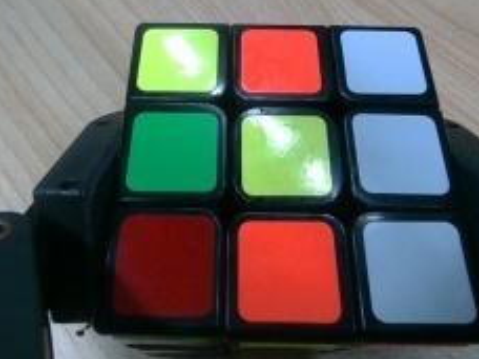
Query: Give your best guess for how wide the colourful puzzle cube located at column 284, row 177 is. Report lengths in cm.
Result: To fit around the colourful puzzle cube located at column 284, row 177, the fingers should spread 4.7 cm.
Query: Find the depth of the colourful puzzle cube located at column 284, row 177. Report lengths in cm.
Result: From where the picture was taken, the colourful puzzle cube located at column 284, row 177 is about 6.5 cm away.
